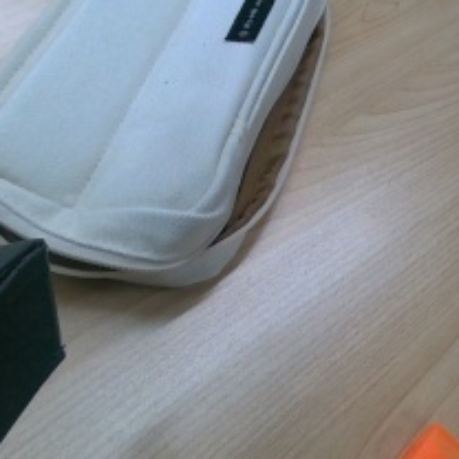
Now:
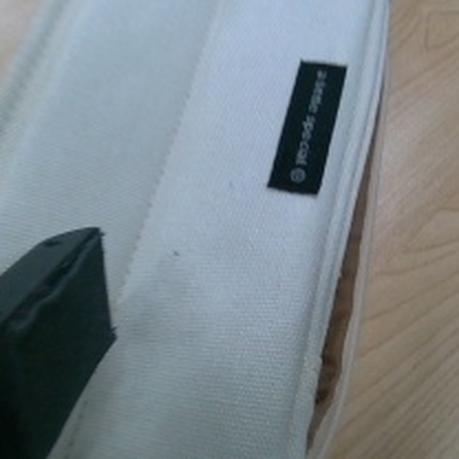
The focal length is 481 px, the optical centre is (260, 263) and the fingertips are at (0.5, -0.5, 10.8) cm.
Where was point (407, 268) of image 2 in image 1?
[333, 144]
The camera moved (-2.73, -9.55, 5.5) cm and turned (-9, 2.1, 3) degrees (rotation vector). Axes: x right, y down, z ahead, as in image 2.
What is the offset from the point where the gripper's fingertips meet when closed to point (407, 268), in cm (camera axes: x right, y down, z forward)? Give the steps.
Match in image 1: (333, 144)
Lens distortion: small
Without the rotation = (333, 144) rotated by (9, -2.1, -3) degrees = (310, 57)
Disparity in y = 57 − 268 = -211 px
Pixels from centre = 57 − 263 = -206 px
Depth = (focal length × move down − pixels from centre × move ahead) / disparity = (481 × (-9.55) − (-206) × 5.5) / (-211) = (-4593.55 − (-1133)) / (-211) = -3460.55 / (-211) = 16.4 cm
Right of the camera = (x − centre x) × depth / focal length = (407 − 260) × 16.4 / 481 = 5.0 cm
Down from the camera = (y − centre y) × depth / focal length = (268 − 263) × 16.4 / 481 = 0.2 cm
Offset = (right, down, depth) − fingertips = (5.0, 0.2, 16.4) − (0.5, -0.5, 10.8) = (4.5, 0.7, 5.6) cm
Between the fingers? no
